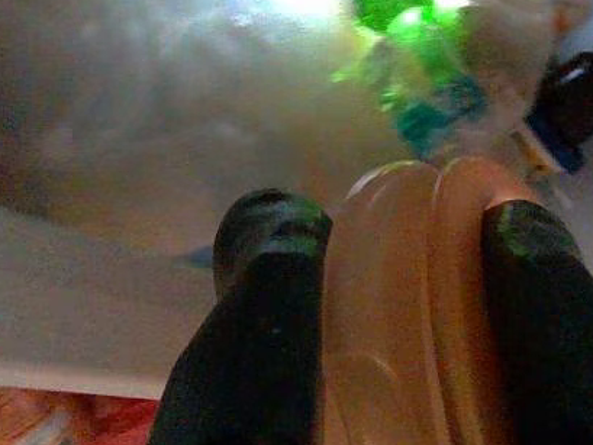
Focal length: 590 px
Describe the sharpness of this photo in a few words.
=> Blurry and grainy
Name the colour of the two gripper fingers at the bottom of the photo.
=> The gripper fingers are black.
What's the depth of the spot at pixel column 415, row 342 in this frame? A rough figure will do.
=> 3 inches.
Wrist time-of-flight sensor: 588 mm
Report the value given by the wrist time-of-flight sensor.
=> The wrist time-of-flight sensor reads 588 mm.
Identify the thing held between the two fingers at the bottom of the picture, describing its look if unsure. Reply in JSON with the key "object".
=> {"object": "smooth, rounded orange-brown item with a lengthwise groove"}
